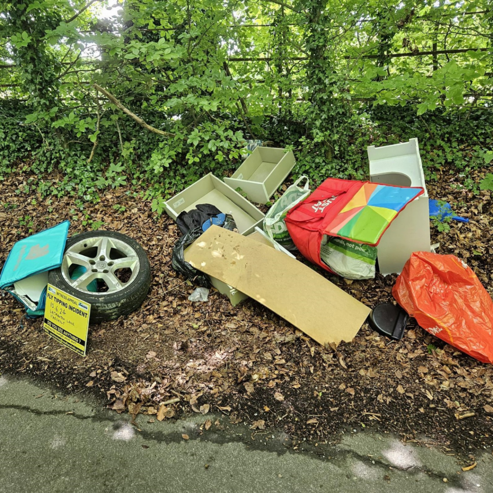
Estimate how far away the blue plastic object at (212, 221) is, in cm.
382.6
